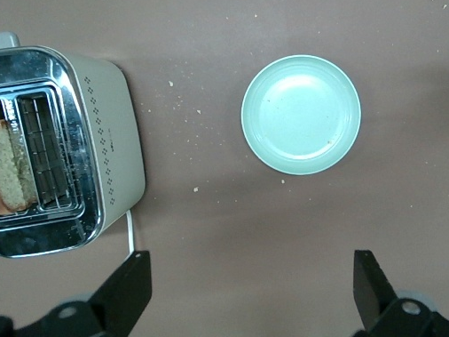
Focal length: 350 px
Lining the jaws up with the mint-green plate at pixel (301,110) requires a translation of 5.4 centimetres to the right and 5.4 centimetres up.
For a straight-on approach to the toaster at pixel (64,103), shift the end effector 23.5 centimetres to the left and 6.9 centimetres up.
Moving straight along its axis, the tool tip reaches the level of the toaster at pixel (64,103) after 23.8 centimetres.
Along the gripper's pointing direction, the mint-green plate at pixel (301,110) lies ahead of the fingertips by 43.1 centimetres.
